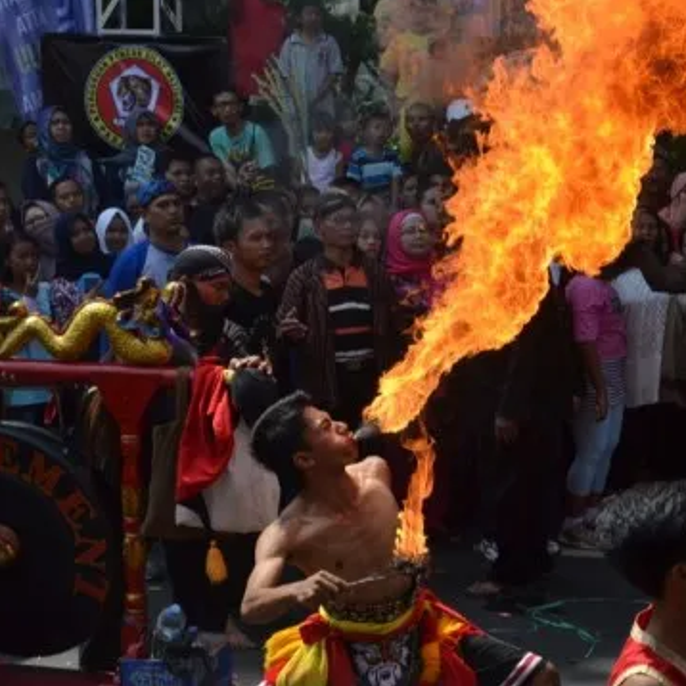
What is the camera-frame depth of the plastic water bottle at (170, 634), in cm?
569.1
